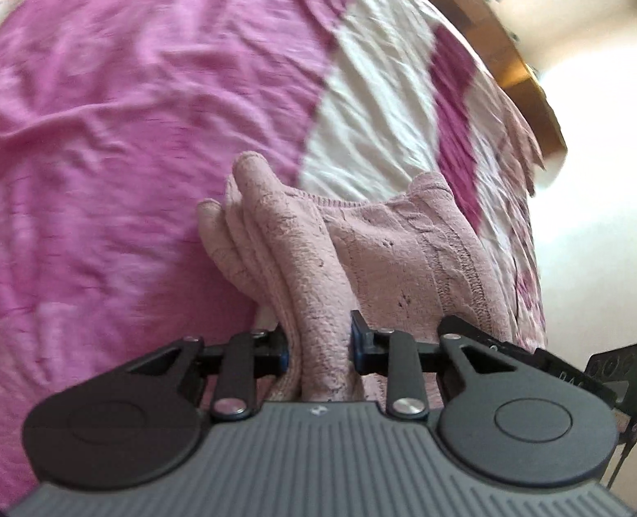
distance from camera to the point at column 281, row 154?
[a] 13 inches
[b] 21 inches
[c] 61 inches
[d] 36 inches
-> [a] 13 inches
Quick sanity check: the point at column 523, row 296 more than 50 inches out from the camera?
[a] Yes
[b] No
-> [b] No
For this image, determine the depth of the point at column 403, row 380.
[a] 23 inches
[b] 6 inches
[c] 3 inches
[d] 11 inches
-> [c] 3 inches
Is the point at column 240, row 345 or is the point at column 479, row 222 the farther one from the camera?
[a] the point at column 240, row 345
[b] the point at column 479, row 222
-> [b] the point at column 479, row 222
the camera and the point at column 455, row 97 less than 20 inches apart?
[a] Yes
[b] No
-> [b] No
